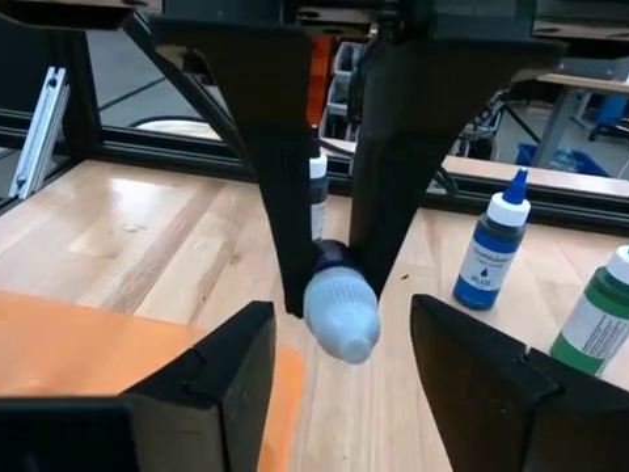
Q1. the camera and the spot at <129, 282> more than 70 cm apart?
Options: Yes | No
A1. No

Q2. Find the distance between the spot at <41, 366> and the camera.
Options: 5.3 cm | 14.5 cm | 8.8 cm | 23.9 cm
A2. 23.9 cm

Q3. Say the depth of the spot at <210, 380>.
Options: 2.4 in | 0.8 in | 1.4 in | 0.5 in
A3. 2.4 in

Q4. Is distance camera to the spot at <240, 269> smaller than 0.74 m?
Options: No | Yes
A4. Yes

